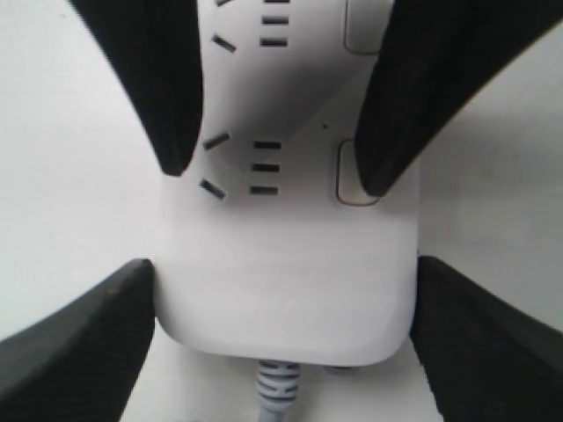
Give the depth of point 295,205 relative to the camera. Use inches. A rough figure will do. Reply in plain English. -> The distance from the camera to point 295,205 is 4 inches.
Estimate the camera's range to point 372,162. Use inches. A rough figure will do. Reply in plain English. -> Along the camera's viewing axis, point 372,162 is 4 inches out.
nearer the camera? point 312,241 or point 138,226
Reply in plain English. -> In the comparison between point 312,241 and point 138,226, the closer to the camera is point 312,241.
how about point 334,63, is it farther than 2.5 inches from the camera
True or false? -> true
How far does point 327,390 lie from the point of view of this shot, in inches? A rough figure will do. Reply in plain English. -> As far as I can tell, point 327,390 is 5 inches from the camera.
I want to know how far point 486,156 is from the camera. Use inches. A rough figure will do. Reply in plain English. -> Seen from the camera, point 486,156 lies at a depth of 5 inches.
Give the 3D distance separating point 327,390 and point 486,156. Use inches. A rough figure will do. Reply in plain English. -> In the real scene, point 327,390 and point 486,156 are separated by 3 inches, point to point.
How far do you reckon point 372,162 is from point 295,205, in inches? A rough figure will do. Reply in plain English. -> The actual distance between point 372,162 and point 295,205 is close to 1 inch.
